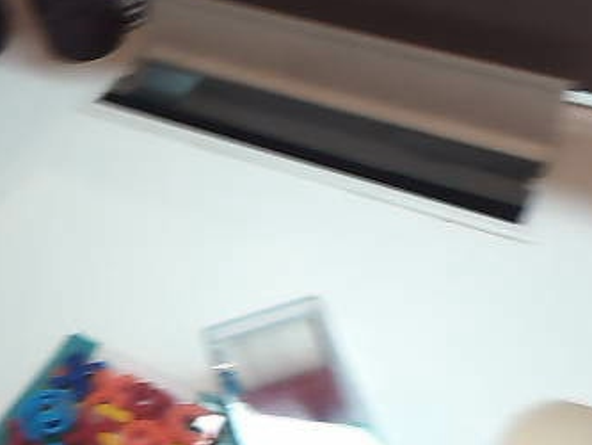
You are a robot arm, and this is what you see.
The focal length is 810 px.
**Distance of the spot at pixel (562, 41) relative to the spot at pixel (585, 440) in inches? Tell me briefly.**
Somewhere around 13.0 in.

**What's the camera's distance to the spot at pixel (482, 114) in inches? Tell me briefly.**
25.6 in.

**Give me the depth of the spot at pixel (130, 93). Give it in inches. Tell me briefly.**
Depth: 27.9 in.

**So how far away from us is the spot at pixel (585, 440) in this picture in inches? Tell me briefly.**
Roughly 15.5 in.

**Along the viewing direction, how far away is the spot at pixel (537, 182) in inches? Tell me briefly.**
That's 24.3 in.

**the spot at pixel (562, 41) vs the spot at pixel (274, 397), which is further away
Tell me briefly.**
The spot at pixel (562, 41) sits farther back.

